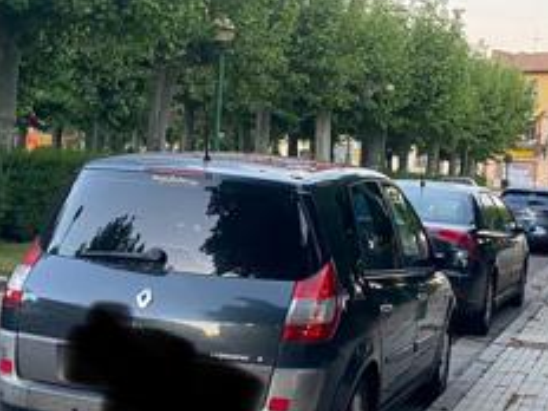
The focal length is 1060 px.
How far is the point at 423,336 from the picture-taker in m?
7.00

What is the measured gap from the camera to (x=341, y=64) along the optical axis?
117 ft

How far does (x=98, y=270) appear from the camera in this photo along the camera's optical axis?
521 cm

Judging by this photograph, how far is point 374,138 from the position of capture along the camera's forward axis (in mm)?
46668

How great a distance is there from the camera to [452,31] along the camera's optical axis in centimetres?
4875

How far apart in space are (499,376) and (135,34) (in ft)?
38.7

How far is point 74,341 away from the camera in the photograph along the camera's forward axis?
5.12m

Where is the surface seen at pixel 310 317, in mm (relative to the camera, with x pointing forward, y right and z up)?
(4969, 173, -528)

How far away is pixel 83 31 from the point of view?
18998 mm

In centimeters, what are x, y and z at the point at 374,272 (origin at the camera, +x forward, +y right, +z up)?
(590, 56, -38)

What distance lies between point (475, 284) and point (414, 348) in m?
4.78

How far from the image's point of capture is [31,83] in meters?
30.1

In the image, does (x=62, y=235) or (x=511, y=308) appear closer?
(x=62, y=235)

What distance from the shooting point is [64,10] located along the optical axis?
56.0ft

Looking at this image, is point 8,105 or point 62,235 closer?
point 62,235

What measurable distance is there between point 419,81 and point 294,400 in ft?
138

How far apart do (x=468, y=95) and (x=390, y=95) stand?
368 inches

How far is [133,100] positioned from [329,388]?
3549 centimetres

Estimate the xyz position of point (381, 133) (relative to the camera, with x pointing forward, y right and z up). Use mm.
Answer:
(46010, 4681, 3127)

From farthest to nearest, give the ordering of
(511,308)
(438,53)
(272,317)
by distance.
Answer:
(438,53)
(511,308)
(272,317)

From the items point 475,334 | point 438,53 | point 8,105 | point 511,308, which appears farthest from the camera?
point 438,53

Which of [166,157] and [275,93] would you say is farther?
[275,93]

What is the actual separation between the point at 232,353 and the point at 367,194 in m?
1.89
